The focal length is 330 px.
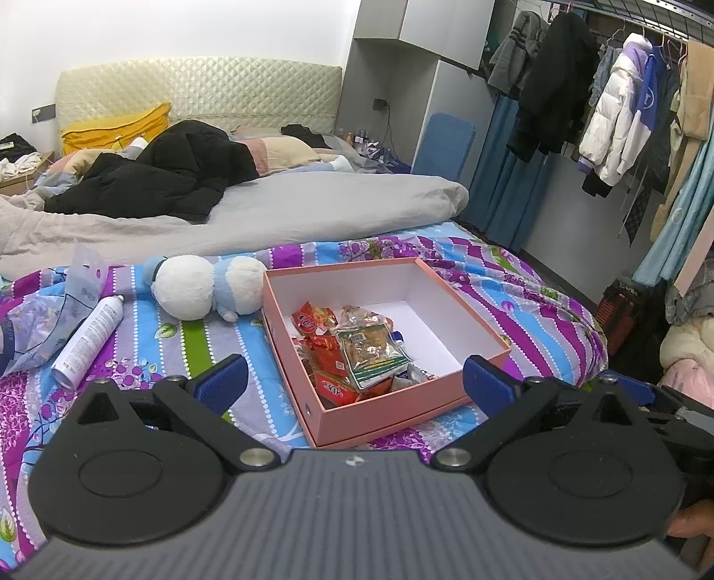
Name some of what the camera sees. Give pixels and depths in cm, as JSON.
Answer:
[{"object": "striped bedspread", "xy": [147, 339], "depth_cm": 52.7}]

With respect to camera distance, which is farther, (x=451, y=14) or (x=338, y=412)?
(x=451, y=14)

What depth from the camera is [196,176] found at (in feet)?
3.009

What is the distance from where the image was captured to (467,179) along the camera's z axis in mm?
2591

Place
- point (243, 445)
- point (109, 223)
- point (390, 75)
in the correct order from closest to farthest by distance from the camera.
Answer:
point (243, 445) < point (109, 223) < point (390, 75)

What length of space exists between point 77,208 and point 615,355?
2512 mm

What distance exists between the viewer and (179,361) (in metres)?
0.511

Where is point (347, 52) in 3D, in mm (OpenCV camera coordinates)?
(-67, -1560, 1900)

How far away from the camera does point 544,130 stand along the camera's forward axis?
4.395ft

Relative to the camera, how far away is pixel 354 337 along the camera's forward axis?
585 millimetres

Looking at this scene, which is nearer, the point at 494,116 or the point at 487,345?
the point at 487,345

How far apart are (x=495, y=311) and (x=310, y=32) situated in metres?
2.042

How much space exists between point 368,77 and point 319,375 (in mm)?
2264

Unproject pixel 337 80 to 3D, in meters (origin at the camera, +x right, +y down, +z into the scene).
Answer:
(-0.132, -1.349, 1.970)

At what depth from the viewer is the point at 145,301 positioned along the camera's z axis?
0.596m

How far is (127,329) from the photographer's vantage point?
530 mm

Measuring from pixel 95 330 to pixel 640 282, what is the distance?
5.781 feet

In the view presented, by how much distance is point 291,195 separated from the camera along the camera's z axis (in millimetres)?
1023
